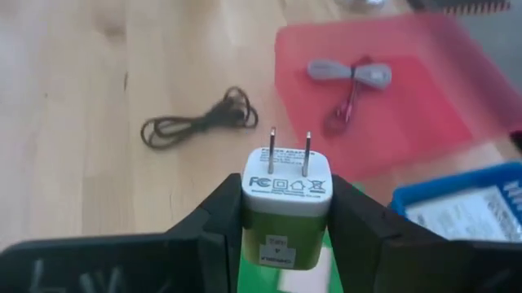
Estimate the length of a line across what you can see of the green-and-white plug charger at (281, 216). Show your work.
Real size ≈ 4.7 cm
Edge pixels: (273, 267), (293, 149)
Size in the image = √((293 - 273)² + (267 - 149)²) = 120 px
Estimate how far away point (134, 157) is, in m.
0.287
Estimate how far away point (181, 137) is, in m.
0.302
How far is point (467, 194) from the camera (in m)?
0.276
